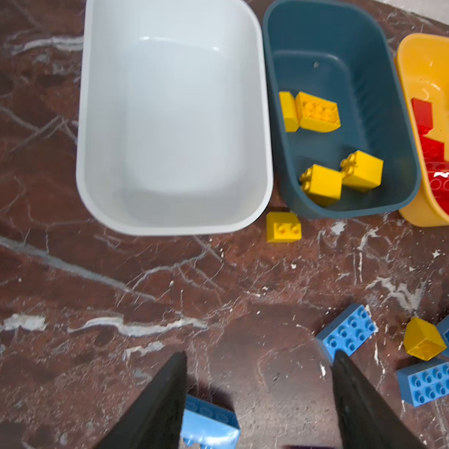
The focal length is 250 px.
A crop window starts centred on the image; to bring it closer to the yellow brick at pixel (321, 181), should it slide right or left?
Right
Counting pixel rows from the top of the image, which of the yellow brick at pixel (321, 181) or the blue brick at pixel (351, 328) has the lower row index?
The yellow brick
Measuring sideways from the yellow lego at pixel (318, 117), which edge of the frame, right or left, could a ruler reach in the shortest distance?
Right
